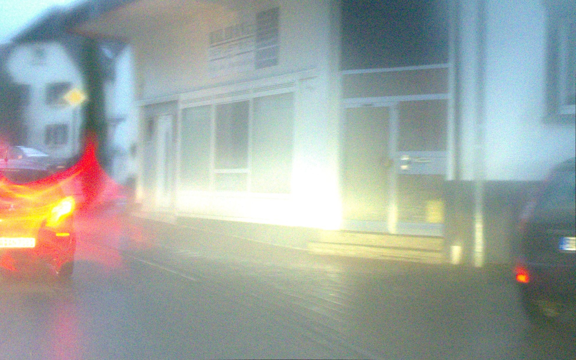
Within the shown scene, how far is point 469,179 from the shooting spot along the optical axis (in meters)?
13.4

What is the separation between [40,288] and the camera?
38.7ft

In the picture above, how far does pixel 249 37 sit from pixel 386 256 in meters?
6.30

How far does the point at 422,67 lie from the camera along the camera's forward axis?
1487cm

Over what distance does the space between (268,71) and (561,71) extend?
6654 mm

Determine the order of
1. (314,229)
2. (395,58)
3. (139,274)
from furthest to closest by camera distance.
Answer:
(314,229) → (395,58) → (139,274)

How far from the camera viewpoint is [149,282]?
1278 cm

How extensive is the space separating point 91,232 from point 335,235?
15.4ft

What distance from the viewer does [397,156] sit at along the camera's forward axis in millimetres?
15208

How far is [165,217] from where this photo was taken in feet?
73.1

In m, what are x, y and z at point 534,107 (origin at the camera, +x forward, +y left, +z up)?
(12.85, -3.11, 0.86)

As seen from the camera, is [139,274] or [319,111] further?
[319,111]

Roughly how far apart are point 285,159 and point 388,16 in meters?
3.14

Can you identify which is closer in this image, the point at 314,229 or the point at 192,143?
the point at 314,229

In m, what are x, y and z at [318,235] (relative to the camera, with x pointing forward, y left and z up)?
(16.20, -0.52, -0.92)

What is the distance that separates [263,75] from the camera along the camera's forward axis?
1850 centimetres

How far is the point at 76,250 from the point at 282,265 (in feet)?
12.6

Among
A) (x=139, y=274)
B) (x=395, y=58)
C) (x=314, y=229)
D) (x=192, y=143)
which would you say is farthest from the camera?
(x=192, y=143)

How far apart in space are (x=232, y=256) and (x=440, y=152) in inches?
146

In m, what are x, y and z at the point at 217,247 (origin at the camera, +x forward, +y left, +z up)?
(17.36, 1.15, -1.18)

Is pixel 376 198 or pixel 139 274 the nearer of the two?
pixel 139 274

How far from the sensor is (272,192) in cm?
1766

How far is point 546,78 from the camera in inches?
502
